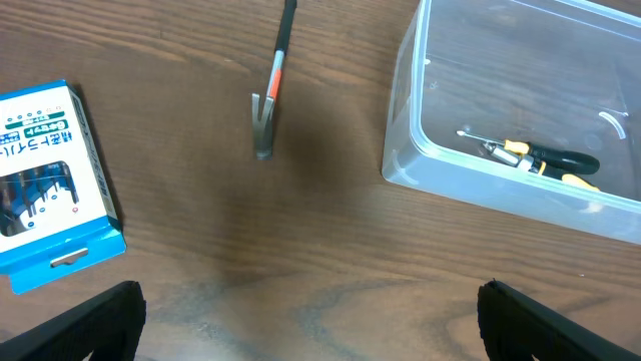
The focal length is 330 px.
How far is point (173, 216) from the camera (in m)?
0.262
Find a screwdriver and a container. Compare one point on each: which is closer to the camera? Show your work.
Screwdriver: pixel (524, 161), depth ≈ 32.1 cm
Container: pixel (519, 69), depth ≈ 37.5 cm
Comparison: 32.1 < 37.5
Closer: screwdriver
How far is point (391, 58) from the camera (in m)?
0.349
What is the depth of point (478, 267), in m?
0.292
